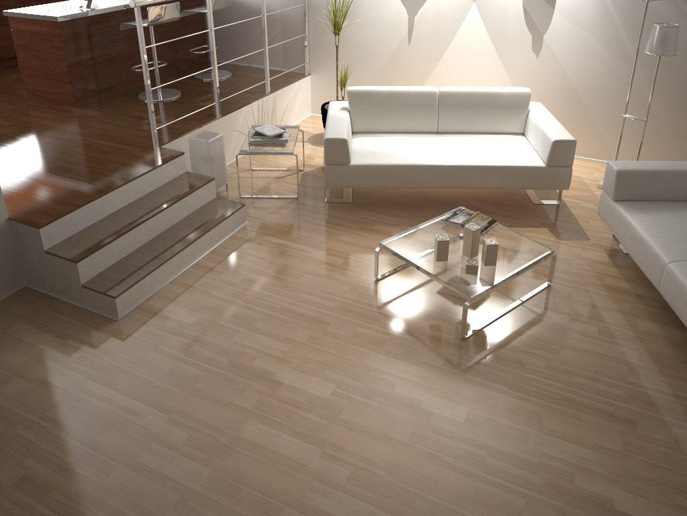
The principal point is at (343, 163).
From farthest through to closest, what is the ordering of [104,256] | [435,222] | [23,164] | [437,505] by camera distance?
1. [23,164]
2. [435,222]
3. [104,256]
4. [437,505]

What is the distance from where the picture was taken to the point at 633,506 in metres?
2.20

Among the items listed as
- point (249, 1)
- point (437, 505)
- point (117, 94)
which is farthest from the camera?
point (249, 1)

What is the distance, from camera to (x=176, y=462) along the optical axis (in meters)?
2.37

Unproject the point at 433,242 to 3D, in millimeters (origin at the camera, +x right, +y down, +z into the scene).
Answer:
(526, 463, 3450)

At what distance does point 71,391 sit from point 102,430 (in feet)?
1.04

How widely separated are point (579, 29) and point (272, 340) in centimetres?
360

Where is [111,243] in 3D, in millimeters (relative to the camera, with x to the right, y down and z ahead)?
(-1337, 459, 3389)

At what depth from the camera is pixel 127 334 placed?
3088mm

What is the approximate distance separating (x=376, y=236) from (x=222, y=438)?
1.82 meters

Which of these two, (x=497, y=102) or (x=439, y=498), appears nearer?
(x=439, y=498)

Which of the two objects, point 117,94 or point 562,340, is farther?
point 117,94

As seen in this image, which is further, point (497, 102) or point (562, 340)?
point (497, 102)

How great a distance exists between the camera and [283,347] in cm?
299

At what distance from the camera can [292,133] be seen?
4706 mm

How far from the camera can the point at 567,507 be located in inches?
86.3

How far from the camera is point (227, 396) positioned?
8.83 ft

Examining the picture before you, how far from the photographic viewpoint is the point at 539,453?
241cm

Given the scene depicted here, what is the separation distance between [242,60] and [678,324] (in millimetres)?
4900

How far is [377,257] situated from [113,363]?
1.51 meters

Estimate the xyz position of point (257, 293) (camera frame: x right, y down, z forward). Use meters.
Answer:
(-0.50, 0.75, 3.42)

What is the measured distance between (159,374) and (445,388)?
1.36 meters

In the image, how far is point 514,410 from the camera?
2615 mm
